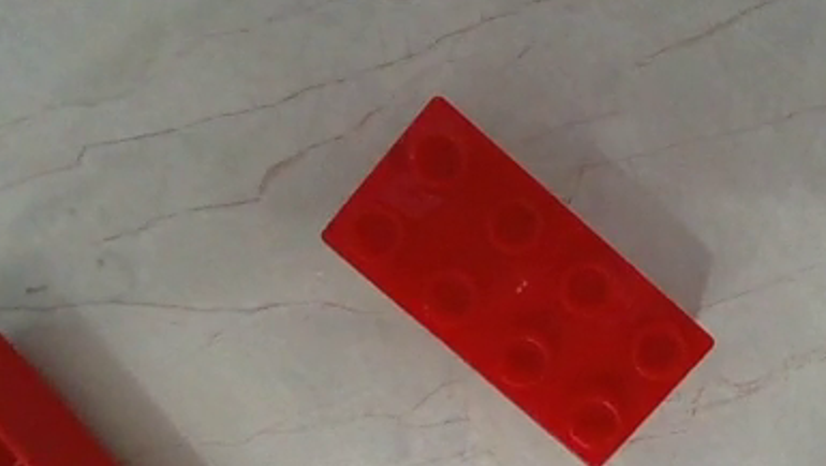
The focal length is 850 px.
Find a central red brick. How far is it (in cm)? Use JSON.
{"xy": [518, 280], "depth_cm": 14.2}
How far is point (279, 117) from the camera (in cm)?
15.7
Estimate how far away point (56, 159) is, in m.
0.159
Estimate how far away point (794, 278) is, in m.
0.162
